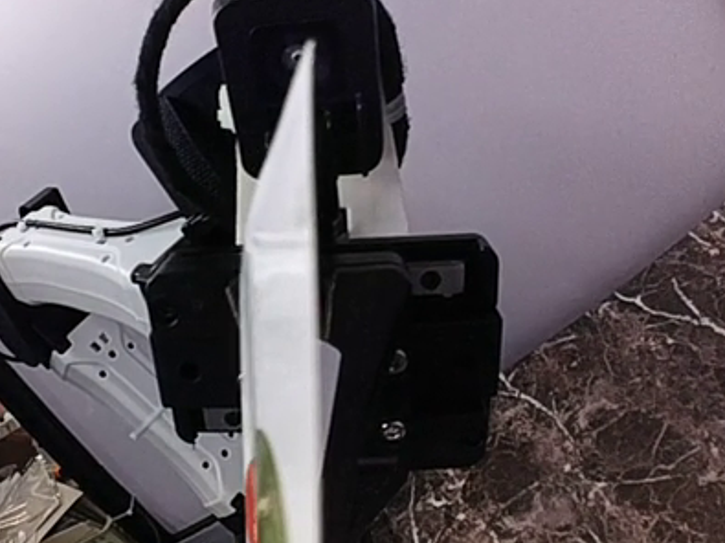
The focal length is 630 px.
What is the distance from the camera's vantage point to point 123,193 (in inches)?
24.24

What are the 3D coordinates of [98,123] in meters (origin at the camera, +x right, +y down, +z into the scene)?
(-0.267, -0.152, 0.591)

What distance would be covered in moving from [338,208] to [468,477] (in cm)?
47.0

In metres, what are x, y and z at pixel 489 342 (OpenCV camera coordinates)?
(0.038, 0.021, 0.183)

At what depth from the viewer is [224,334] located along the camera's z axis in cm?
17.1

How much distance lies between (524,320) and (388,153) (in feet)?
1.917

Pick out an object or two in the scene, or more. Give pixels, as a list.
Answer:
- sticker sheet [283, 367]

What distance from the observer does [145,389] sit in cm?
46.6

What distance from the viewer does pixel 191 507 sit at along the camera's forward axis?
29.61 inches

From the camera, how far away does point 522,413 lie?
2.014ft

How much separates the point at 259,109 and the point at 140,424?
394 mm

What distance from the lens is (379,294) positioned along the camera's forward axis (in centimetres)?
15.5

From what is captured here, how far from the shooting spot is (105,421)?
0.699 metres

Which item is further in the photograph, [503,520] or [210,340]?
[503,520]

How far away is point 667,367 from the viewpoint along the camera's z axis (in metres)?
0.538

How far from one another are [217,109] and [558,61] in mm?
527

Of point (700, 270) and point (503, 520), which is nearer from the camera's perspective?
point (503, 520)

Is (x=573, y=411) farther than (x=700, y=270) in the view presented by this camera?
No
